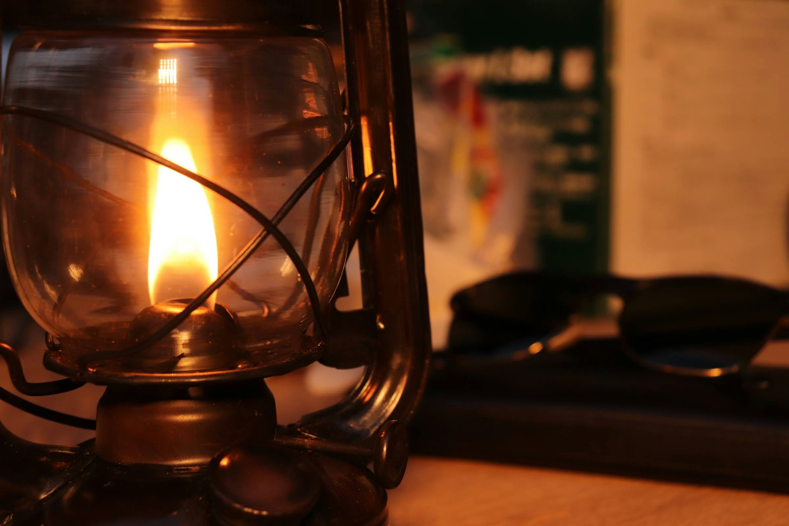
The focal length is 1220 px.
Give the true size of the dark sunglasses lens at pixel (700, 323) along its longest axis. Measure in inches.
Answer:
2 inches
Can you tell me which is farther away, the dark sunglasses lens at pixel (700, 323) or the lantern base at pixel (181, 423)?
Answer:
the dark sunglasses lens
What depth does the camera see the lit flame at pixel (180, 233) at (inches)?
Answer:
10 inches
